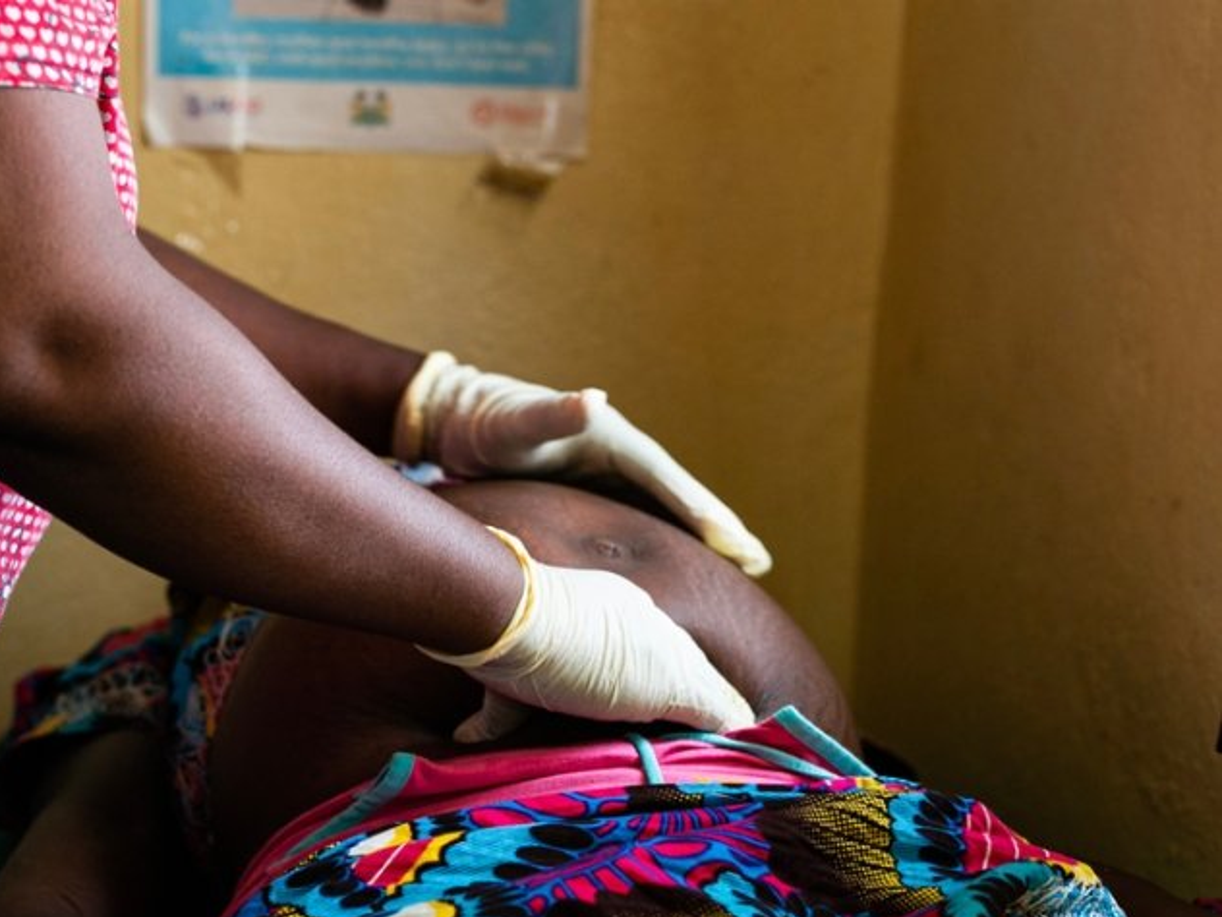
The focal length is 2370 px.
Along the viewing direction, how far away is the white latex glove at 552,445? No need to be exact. About 45 inches.
